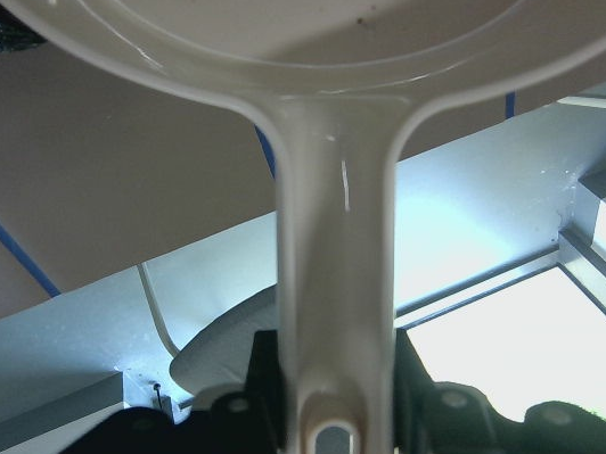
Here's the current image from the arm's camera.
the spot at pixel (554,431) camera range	0.099 metres
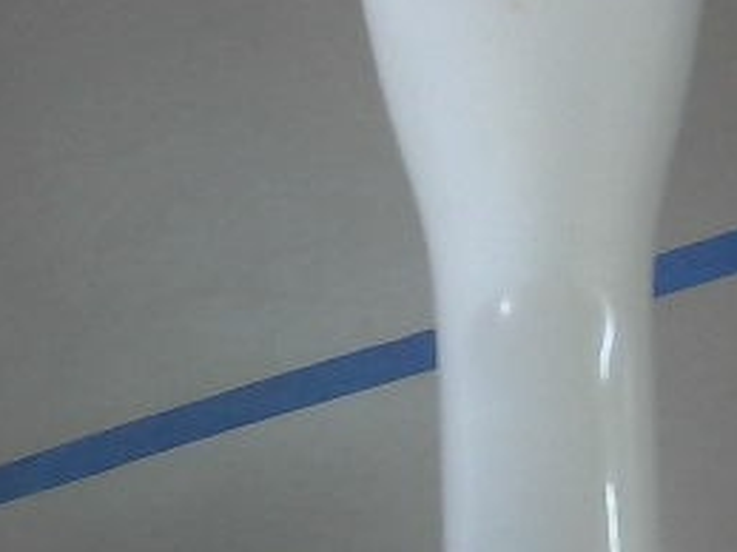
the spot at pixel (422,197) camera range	0.145 metres
